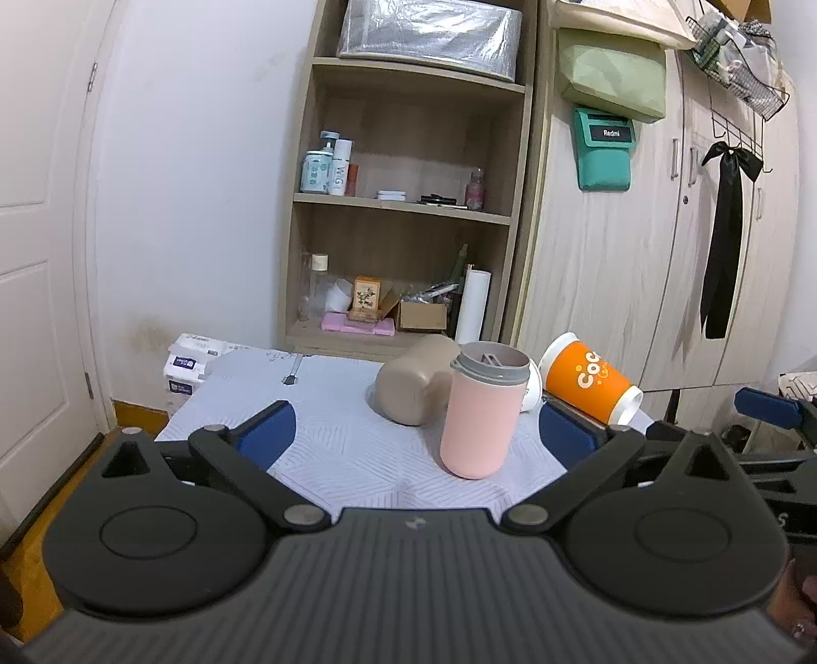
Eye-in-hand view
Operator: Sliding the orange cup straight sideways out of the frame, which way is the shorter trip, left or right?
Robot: Right
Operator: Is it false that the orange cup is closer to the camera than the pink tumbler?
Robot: Yes
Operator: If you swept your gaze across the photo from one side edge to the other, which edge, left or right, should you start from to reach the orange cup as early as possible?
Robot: Right
